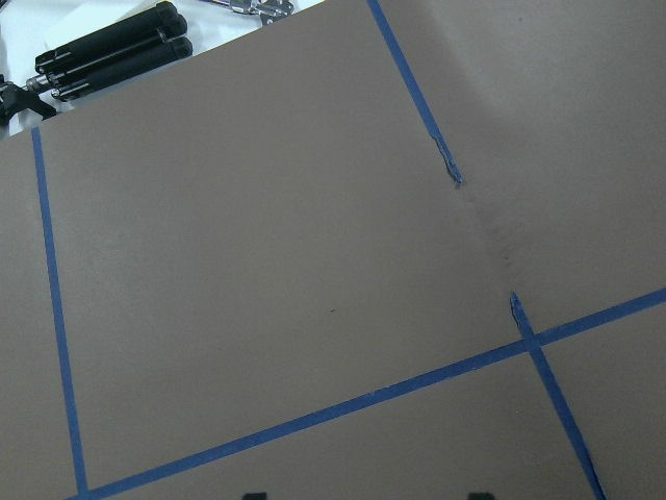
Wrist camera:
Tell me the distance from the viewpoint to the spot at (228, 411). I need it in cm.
It's 42cm away.

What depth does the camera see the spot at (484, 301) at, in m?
0.40m.

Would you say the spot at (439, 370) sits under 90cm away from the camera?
Yes

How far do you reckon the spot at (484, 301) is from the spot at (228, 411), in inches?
They're about 9in apart.

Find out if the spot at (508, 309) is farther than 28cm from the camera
Yes

